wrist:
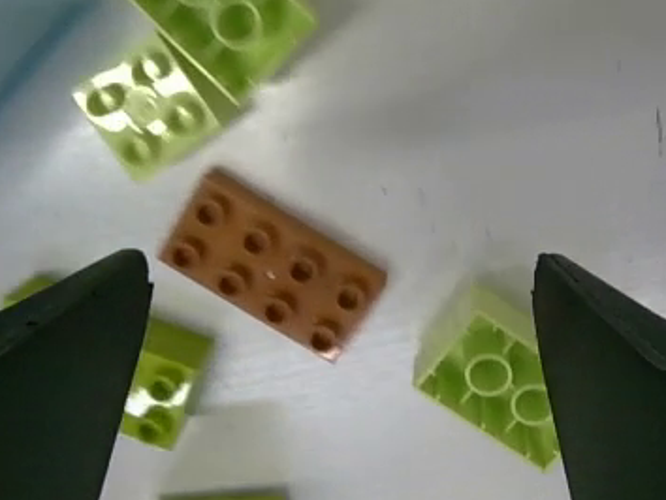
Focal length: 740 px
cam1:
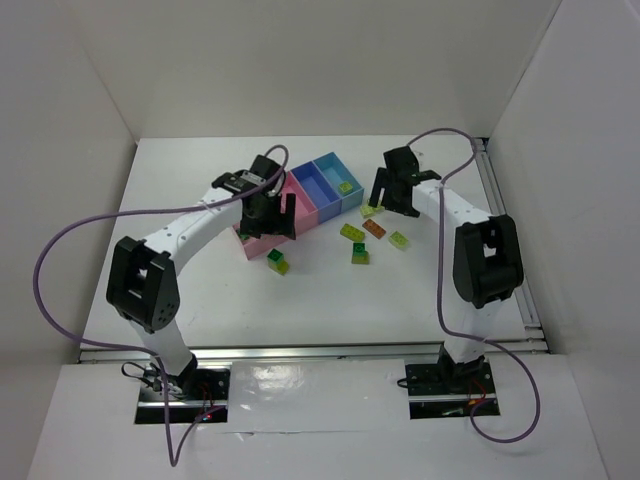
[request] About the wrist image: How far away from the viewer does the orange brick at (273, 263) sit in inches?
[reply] 8.8
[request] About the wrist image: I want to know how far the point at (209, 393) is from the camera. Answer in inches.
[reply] 10.0
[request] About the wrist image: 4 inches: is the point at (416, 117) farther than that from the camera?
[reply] Yes.
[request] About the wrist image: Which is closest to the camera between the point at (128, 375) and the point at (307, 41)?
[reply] point at (128, 375)
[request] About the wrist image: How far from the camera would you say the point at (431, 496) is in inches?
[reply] 10.1
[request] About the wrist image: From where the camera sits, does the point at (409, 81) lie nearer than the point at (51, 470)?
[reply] No.
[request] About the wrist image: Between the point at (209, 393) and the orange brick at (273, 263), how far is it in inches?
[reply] 2.3
